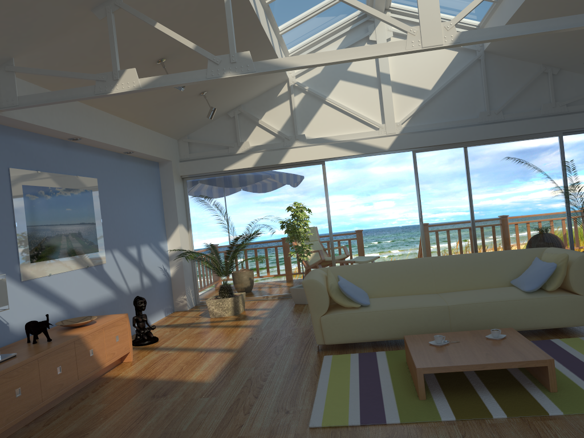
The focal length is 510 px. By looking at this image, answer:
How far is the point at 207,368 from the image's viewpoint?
14.1 ft

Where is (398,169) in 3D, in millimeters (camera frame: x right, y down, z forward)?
(2903, -1362, 13804)

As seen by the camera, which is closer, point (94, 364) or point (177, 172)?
point (94, 364)

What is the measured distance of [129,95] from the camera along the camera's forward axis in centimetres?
540

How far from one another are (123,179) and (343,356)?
359 centimetres

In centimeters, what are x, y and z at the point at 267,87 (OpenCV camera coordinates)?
(-36, -193, 743)

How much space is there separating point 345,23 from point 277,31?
143cm

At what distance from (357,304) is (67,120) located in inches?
125

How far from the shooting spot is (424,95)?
731cm

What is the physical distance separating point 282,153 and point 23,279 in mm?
4170

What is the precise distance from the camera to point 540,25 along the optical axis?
332 cm

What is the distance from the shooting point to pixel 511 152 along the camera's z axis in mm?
7149

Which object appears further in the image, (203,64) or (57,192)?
(203,64)

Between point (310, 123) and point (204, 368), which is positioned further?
point (310, 123)

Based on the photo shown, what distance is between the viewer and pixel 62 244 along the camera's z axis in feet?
15.7

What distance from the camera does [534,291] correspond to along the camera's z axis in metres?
4.29

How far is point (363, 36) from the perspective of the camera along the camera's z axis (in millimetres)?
7346

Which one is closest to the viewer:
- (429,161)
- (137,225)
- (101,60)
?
(101,60)

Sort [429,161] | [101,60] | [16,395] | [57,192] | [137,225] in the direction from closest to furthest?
[16,395]
[101,60]
[57,192]
[137,225]
[429,161]

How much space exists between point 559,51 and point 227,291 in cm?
530

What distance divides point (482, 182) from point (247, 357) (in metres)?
4.47

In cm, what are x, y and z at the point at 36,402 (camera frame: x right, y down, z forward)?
(-171, 123, 338)

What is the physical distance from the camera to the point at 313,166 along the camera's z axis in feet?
24.8
